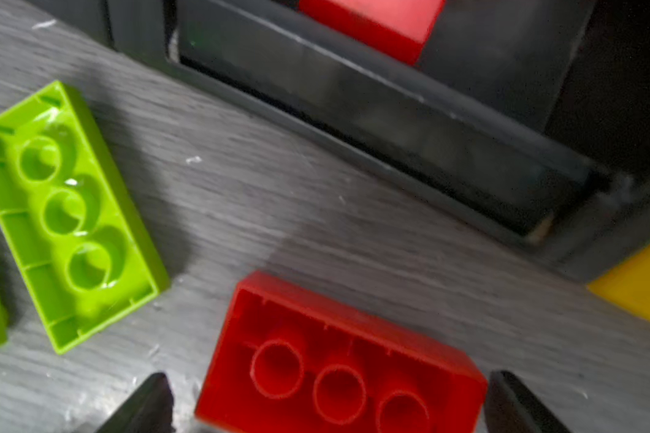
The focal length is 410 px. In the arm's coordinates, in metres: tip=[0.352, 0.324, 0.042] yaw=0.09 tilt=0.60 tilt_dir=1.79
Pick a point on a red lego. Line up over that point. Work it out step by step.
Red lego: at (338, 390)
Spot straight below the gripper: (330, 380)
Gap right in the image: about 0.002 m
Gap up in the image: about -0.003 m
Image right, in the arm's axes = (cos(yaw), sin(yaw)) = (cos(0.09), sin(0.09)) = (0.996, 0.090)
Image up, in the arm's axes = (-sin(yaw), cos(yaw)) = (-0.090, 0.996)
Move = gap right * image right + gap up * image up = 0.002 * (0.996, 0.090) + (-0.003) * (-0.090, 0.996) = (0.002, -0.003) m
Goal = tip + move = (0.352, 0.324) + (0.002, -0.003) = (0.354, 0.321) m
Distance to move = sqrt(0.002^2 + (-0.003)^2) = 0.004 m
Lined up already (within 0.02 m)? 0.004 < 0.02, so yes
